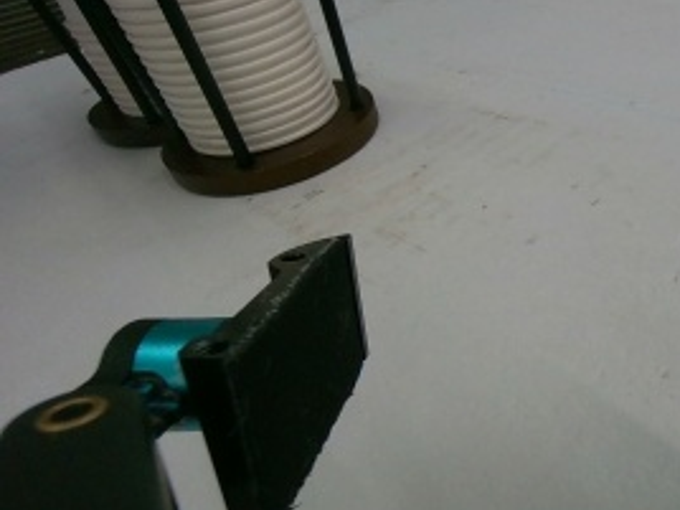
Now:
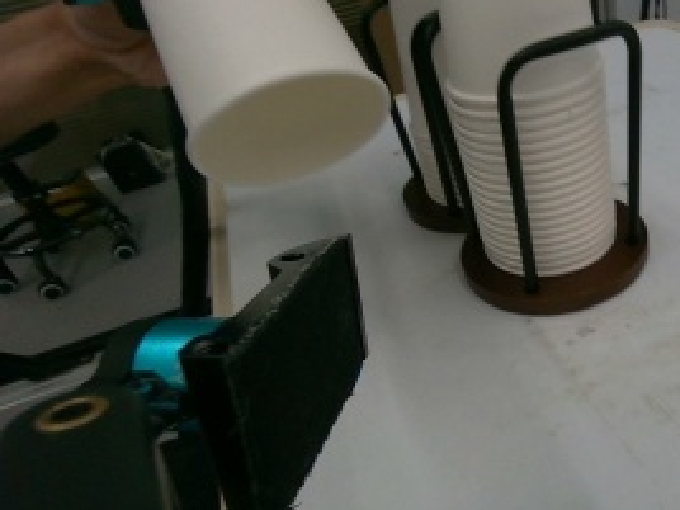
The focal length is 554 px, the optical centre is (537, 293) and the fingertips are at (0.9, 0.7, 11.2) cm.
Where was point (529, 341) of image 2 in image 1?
[249, 215]
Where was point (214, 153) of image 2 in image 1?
out of view
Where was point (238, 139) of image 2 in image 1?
out of view
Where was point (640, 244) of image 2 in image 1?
[365, 108]
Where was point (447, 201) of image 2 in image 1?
[144, 112]
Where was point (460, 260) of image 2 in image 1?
[163, 164]
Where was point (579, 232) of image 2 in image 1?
[292, 101]
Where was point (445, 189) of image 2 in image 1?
[139, 102]
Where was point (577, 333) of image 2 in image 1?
[303, 197]
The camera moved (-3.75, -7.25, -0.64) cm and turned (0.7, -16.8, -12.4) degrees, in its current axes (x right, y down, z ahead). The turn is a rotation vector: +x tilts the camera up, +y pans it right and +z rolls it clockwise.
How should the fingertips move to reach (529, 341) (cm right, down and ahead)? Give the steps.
Match in image 1: (249, 215)
Lens distortion: small
Corrected for the turn = (249, 215) rotated by (-0.7, 16.8, 12.4) degrees = (452, 191)
Disparity in y = 191 − 341 = -150 px
Pixels from centre = 191 − 293 = -102 px
Depth = (focal length × move down − pixels from centre × move ahead) ÷ disparity = (554 × (-7.25) − (-102) × (-0.64)) ÷ (-150) = (-4016.5 − 65.28) ÷ (-150) = -4081.78 ÷ (-150) = 27.2 cm
Right of the camera = (x − centre x) × depth ÷ focal length = (529 − 537) × 27.2 ÷ 554 = -0.4 cm
Down from the camera = (y − centre y) × depth ÷ focal length = (341 − 293) × 27.2 ÷ 554 = 2.4 cm
From the fingertips = (right, down, depth) − fingertips = (-0.4, 2.4, 27.2) − (0.9, 0.7, 11.2) = (-1.3, 1.7, 16.0) cm
Between the fingers? no
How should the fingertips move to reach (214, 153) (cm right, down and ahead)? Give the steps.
Match in image 1: out of view, so can't triangulate
Estimated depth ≈ 18.2 cm
Right of the camera = (x − centre x) × depth ÷ focal length = (214 − 537) × 18.2 ÷ 554 = -10.6 cm
Down from the camera = (y − centre y) × depth ÷ focal length = (153 − 293) × 18.2 ÷ 554 = -4.6 cm
From the fingertips = (right, down, depth) − fingertips = (-10.6, -4.6, 18.2) − (0.9, 0.7, 11.2) = (-11.5, -5.3, 7.0) cm
Between the fingers? no
